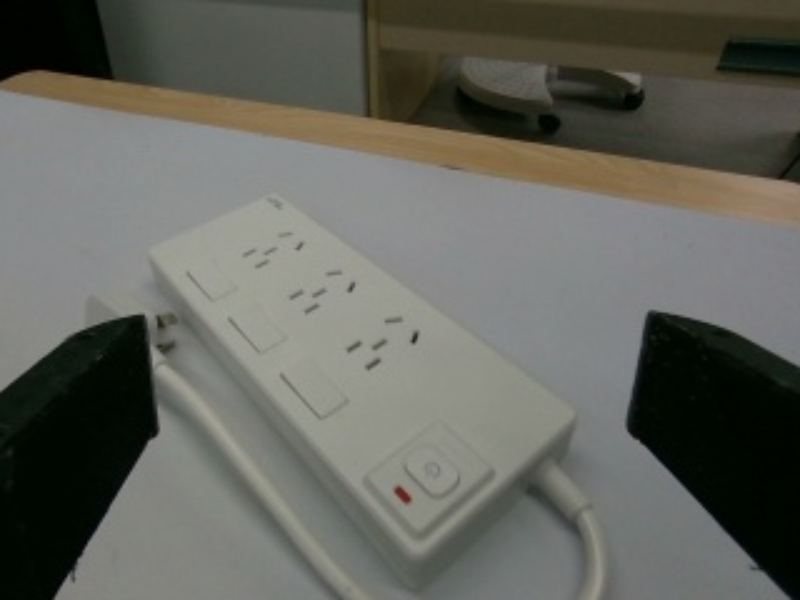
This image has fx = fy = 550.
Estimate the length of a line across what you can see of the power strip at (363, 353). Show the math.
Physical size ~ 8.6 cm
Opposite edges: (277, 426), (424, 302)
Size in the image = sqrt((424 - 277)**2 + (426 - 302)**2) = 192 px
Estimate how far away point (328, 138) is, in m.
0.474
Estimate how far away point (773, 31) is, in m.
1.110
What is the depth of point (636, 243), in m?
0.311
